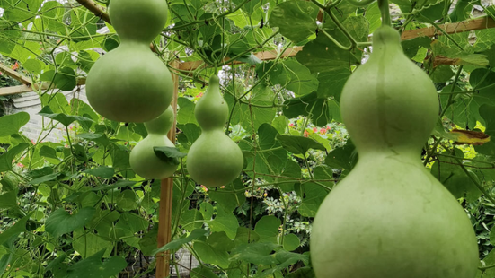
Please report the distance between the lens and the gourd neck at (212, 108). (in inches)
roughly 49.1 inches
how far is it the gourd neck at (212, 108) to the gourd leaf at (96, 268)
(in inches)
roughly 15.5 inches
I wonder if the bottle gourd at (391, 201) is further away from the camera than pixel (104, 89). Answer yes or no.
no
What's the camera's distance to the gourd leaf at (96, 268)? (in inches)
roughly 52.5 inches
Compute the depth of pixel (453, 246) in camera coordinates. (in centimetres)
roughly 63.0 centimetres
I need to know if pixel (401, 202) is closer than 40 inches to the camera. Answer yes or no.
yes
